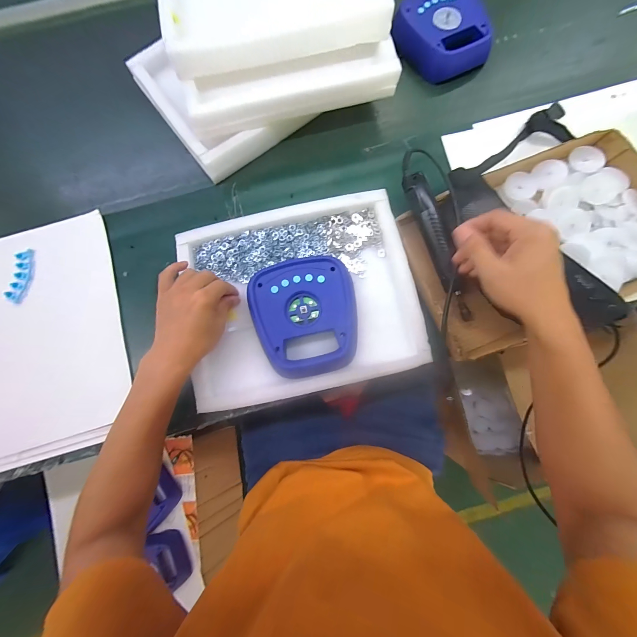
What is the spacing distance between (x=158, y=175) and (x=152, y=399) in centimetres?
126.8

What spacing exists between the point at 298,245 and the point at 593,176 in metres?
0.507

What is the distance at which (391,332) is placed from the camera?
419 millimetres

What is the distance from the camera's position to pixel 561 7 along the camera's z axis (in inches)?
28.10

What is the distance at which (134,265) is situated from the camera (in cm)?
47.8

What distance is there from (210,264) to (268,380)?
0.212 m

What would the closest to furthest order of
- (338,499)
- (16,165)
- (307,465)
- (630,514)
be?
(630,514) → (338,499) → (307,465) → (16,165)

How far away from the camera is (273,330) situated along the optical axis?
39.5 cm

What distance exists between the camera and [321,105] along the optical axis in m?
0.495

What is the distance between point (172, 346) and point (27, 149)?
94.0cm

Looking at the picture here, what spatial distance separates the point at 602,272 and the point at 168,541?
1.162 metres

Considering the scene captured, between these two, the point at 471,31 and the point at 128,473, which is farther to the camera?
the point at 471,31

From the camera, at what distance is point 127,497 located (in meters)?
0.345

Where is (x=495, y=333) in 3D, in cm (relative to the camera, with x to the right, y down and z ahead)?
(28.0, 2.4, 42.6)

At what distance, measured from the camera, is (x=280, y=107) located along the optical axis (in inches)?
18.85

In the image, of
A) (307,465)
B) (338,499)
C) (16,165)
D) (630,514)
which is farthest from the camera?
(16,165)

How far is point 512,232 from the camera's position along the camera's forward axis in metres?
0.293

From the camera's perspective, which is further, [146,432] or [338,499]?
[338,499]

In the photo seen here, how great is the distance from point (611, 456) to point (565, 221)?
35.6 cm

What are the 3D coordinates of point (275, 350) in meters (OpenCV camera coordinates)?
(-0.063, 0.046, 0.389)

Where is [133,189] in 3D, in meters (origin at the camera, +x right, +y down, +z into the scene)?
(-0.831, -0.580, 1.211)

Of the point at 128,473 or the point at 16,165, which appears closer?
the point at 128,473

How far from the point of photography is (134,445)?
34.4 cm
